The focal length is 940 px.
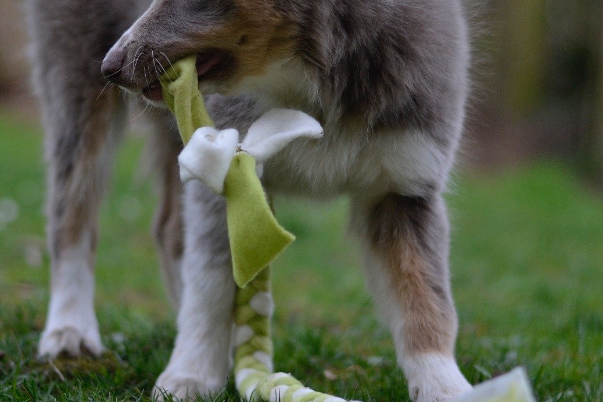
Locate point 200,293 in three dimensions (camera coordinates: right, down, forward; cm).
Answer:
(-34, 31, 322)

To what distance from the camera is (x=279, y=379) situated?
290 centimetres

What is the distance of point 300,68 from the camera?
291 centimetres

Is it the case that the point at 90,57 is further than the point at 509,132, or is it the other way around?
the point at 509,132

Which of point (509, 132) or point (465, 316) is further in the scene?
point (509, 132)

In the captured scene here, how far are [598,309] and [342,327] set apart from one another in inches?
51.8

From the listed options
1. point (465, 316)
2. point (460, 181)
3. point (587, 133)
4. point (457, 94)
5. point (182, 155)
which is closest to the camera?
point (182, 155)

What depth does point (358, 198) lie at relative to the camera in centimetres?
325

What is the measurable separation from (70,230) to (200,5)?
1.38 meters

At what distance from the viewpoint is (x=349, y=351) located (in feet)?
12.4

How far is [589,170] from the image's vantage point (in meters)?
9.88

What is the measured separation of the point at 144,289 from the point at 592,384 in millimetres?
2565

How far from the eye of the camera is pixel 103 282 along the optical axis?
5.10m

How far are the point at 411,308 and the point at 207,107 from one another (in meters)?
0.97

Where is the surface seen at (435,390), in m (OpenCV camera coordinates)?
(0.41, 0.58, 2.88)

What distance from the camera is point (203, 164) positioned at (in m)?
2.62

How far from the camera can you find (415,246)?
315 cm

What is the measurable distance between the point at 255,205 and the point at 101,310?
205cm

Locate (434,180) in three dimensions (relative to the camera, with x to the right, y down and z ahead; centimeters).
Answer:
(44, -7, 311)

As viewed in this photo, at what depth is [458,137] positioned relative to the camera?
3.24 metres

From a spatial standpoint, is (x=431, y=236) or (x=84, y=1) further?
(x=84, y=1)

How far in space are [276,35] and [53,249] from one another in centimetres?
157

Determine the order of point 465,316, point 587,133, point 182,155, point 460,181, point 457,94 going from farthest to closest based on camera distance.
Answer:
1. point 587,133
2. point 465,316
3. point 460,181
4. point 457,94
5. point 182,155
